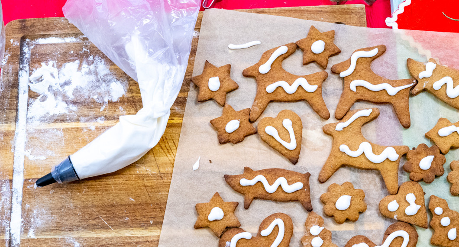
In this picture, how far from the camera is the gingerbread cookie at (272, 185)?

roughly 58.7 cm

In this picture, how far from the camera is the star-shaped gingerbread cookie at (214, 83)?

roughly 60.6 cm

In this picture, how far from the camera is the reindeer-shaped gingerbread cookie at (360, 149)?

roughly 59.2 cm

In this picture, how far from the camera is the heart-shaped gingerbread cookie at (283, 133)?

roughly 59.9 cm

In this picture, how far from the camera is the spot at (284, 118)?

roughly 60.3 cm

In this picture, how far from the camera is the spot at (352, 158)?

roughly 59.3 cm

